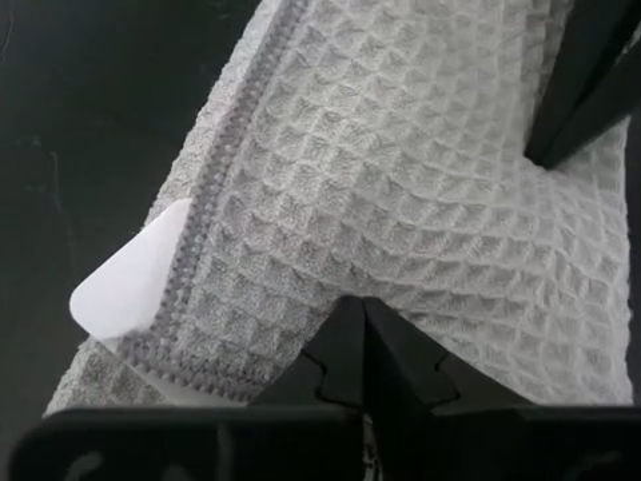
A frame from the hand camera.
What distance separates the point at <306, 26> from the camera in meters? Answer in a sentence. That's 0.121 meters.
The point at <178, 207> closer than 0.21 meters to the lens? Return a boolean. True
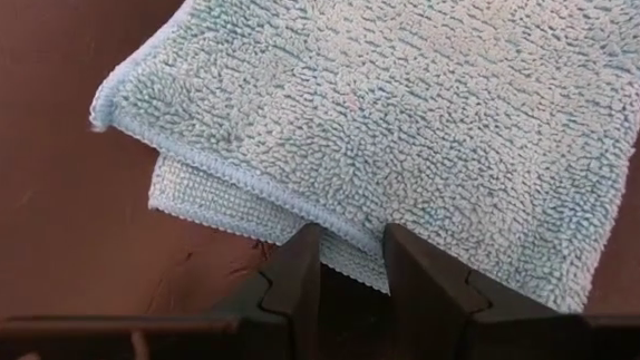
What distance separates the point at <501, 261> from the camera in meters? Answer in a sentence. That's 0.110 meters.
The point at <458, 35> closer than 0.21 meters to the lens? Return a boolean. True
